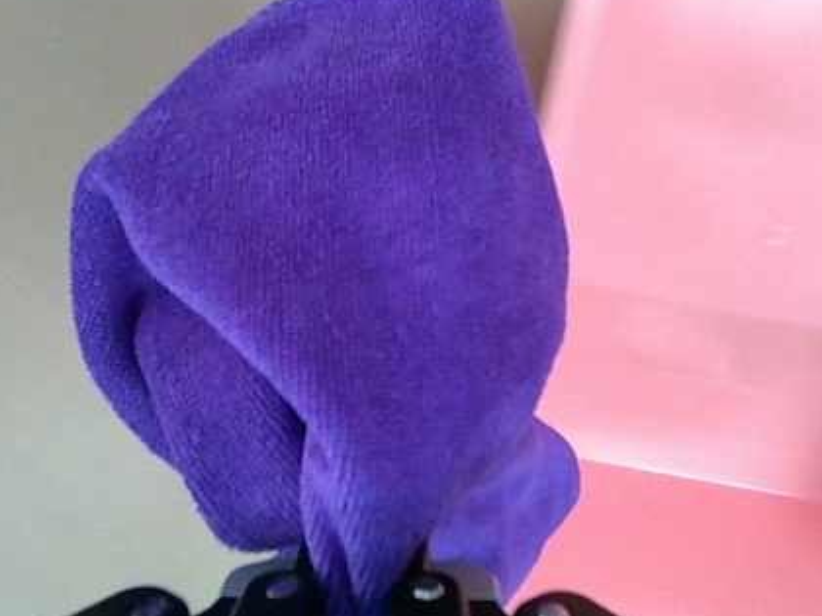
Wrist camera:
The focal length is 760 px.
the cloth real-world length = 12.6 cm
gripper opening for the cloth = 8.8 cm
